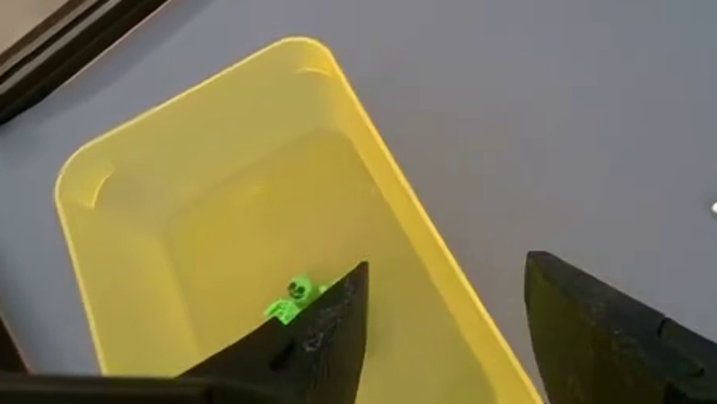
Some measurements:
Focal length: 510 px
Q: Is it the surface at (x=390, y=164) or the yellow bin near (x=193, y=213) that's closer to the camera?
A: the surface at (x=390, y=164)
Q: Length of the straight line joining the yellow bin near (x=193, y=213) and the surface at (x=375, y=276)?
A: 0.103 meters
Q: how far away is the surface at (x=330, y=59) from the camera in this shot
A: 0.209 meters
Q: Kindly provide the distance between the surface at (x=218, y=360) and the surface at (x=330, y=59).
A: 0.164 meters
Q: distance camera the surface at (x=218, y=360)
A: 0.065 meters
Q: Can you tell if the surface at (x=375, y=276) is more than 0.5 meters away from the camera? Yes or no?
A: no
